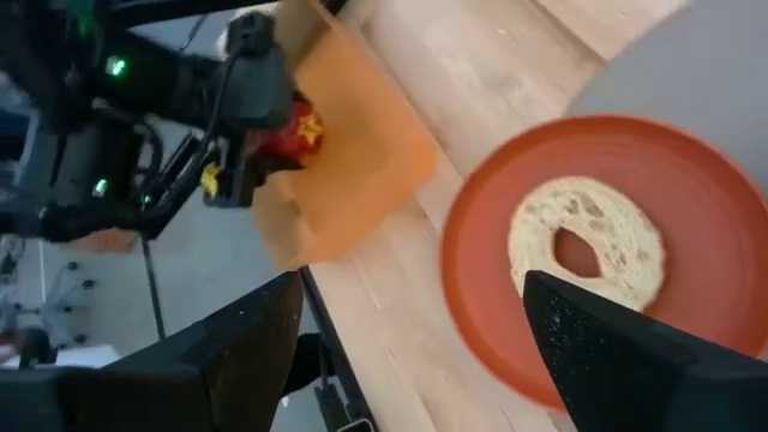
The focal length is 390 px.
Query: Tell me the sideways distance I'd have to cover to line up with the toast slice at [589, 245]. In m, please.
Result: 0.131 m right
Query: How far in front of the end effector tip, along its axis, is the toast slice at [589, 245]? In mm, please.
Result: 144 mm
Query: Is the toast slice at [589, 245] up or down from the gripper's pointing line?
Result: down
